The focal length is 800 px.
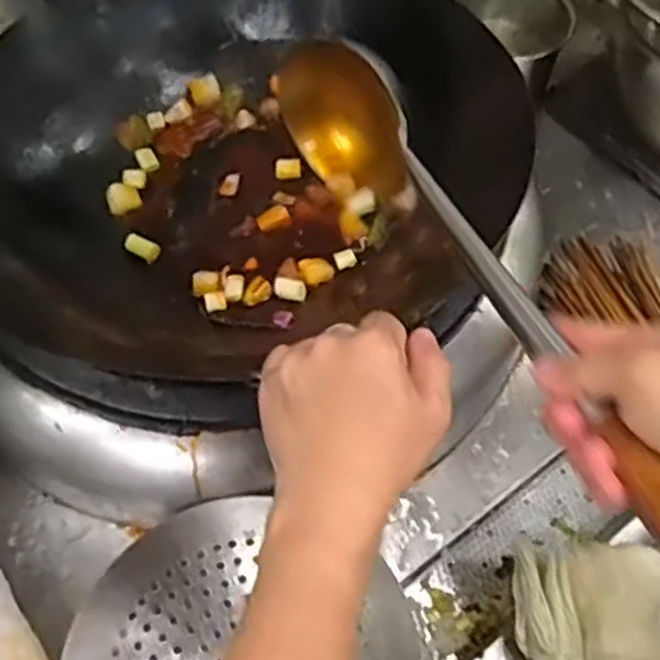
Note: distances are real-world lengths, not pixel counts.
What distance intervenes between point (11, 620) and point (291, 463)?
288 millimetres

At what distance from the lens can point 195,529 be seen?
0.580 meters

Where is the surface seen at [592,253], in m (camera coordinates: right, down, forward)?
(0.229, -0.066, 0.700)

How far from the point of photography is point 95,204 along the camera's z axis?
2.203ft

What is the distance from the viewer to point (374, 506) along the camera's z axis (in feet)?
1.268

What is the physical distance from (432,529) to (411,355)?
0.822ft

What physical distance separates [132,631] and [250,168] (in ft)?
1.293

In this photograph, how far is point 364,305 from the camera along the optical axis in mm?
621

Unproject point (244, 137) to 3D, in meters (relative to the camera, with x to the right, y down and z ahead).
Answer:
(-0.077, -0.172, 0.734)

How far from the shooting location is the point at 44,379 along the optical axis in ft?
1.874

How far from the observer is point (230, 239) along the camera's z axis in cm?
68.0

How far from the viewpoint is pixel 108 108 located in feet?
2.306

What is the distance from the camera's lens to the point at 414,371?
0.424 meters

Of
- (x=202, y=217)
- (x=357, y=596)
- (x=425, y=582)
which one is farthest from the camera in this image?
(x=202, y=217)

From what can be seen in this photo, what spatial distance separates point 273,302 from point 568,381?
0.286 metres

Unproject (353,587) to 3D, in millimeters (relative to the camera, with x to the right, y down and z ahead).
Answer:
(11, 121, 370)

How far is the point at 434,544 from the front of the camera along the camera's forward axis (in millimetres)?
627

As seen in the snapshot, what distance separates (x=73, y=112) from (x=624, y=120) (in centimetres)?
51.4

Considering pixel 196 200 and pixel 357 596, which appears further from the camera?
pixel 196 200

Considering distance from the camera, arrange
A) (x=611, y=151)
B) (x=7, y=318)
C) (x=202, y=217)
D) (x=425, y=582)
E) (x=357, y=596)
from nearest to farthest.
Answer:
(x=357, y=596) < (x=7, y=318) < (x=425, y=582) < (x=202, y=217) < (x=611, y=151)

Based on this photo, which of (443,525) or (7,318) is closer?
(7,318)

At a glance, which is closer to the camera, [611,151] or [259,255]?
[259,255]

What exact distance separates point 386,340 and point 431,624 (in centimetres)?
28.6
